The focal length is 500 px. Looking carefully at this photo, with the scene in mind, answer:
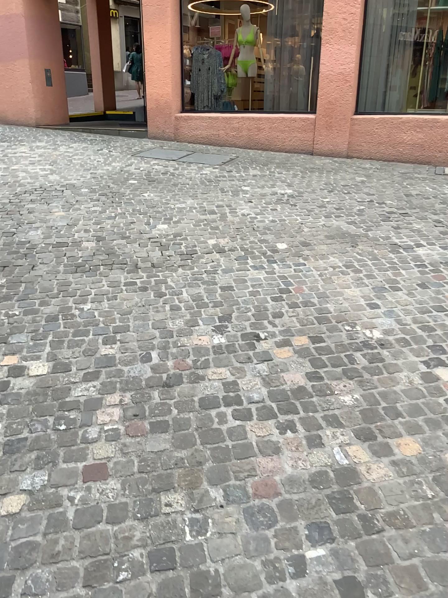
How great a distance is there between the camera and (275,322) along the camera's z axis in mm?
2904

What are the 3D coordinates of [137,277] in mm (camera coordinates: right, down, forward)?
(-592, -100, 3447)

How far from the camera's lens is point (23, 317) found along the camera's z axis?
2.94 metres

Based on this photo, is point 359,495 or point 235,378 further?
point 235,378

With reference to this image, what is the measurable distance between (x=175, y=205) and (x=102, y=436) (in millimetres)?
3175

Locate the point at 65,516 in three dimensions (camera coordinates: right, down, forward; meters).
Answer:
(-0.54, 0.77, 1.71)

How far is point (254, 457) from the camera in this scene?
6.43ft

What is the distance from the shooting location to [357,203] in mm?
4996

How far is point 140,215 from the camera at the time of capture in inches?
183

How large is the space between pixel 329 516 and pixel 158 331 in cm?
142

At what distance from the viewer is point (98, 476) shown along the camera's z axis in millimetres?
1868

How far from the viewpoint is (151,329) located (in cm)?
282

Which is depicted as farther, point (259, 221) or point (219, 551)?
point (259, 221)

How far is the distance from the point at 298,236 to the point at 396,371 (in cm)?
193

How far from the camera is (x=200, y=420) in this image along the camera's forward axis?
7.05 feet

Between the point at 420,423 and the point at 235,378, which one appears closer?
the point at 420,423

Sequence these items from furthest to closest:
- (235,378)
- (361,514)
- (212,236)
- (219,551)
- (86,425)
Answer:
(212,236)
(235,378)
(86,425)
(361,514)
(219,551)

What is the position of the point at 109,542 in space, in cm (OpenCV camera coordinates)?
(-37, 82, 163)

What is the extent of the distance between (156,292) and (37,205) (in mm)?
2206

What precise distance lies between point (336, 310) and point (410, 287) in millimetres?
657

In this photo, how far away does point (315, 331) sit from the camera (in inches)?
111

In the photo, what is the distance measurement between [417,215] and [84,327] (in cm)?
335

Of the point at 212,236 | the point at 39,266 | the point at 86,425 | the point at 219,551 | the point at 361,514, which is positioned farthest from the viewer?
the point at 212,236
